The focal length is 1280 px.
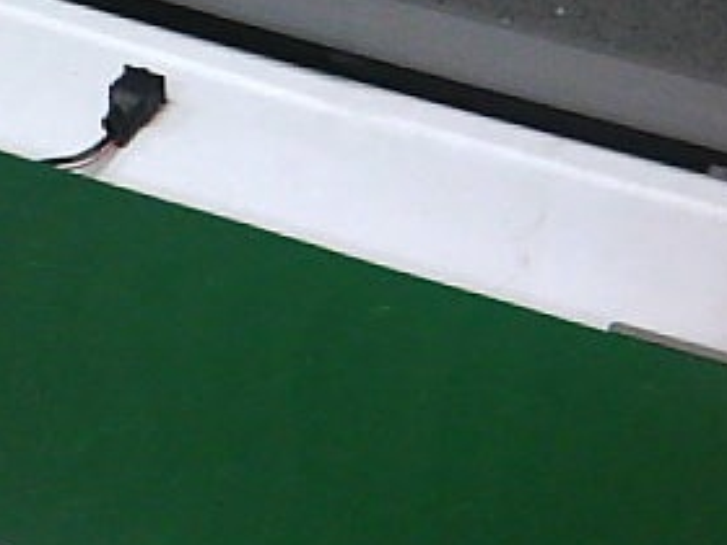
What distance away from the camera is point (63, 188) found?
1.499 feet

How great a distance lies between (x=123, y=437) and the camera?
1.259ft

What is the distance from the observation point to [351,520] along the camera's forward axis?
14.51 inches

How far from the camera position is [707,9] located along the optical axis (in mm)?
525

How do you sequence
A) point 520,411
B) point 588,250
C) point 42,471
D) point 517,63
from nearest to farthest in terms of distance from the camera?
point 42,471 → point 520,411 → point 588,250 → point 517,63

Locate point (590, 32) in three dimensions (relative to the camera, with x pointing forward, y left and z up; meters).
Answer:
(0.551, -0.095, 0.100)

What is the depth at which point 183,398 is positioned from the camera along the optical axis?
39.5cm

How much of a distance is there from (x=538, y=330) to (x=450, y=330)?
0.096 feet

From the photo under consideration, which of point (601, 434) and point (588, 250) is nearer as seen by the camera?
point (601, 434)

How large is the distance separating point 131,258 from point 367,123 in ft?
0.632

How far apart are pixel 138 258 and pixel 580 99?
0.800ft

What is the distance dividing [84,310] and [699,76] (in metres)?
0.283

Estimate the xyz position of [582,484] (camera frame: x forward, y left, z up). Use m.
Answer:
(0.382, -0.066, -0.063)

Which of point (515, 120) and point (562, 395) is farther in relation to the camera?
point (515, 120)

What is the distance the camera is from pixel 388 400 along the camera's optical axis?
0.400m

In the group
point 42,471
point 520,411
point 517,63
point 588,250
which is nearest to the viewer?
point 42,471

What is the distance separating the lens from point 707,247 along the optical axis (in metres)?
0.555

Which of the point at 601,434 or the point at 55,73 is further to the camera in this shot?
the point at 55,73

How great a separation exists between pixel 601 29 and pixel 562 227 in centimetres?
8.3

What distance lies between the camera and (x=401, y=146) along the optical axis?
58.9 centimetres

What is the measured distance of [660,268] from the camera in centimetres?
54.5

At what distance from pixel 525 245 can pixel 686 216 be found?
0.244 feet

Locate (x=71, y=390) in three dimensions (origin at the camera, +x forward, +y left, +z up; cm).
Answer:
(39.5, 9.1, -3.7)
